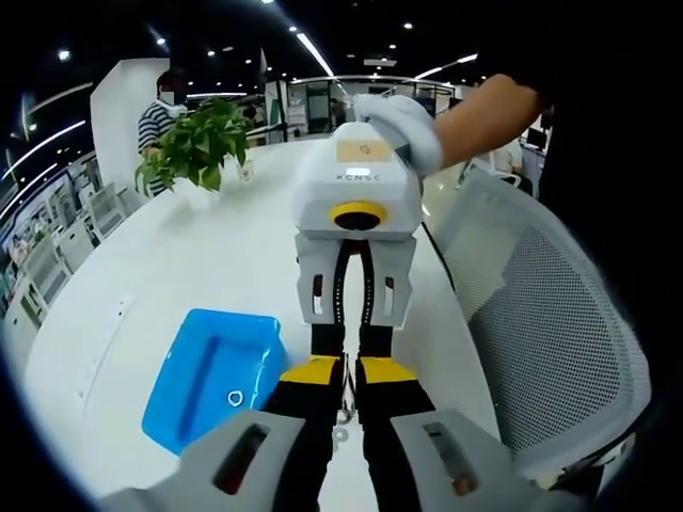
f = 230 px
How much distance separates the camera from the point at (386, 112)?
0.098 meters

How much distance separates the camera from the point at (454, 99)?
3.916 meters

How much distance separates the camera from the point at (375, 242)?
0.154 meters

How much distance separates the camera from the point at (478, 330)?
0.286 meters

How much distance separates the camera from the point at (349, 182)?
0.093 meters

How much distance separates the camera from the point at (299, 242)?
0.155 meters

